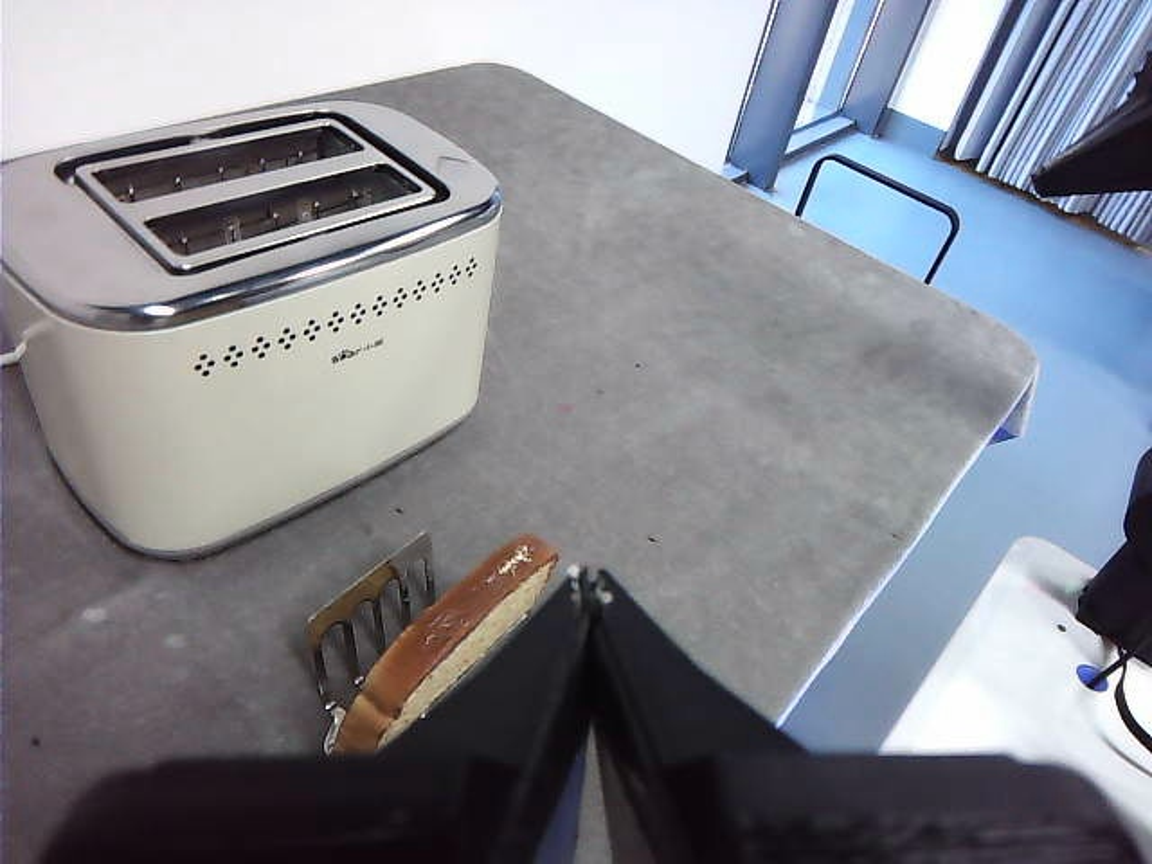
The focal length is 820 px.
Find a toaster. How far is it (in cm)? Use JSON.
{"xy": [245, 296], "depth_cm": 36.7}
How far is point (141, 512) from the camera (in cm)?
41.9
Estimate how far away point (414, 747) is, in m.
0.080
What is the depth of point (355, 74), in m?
0.975
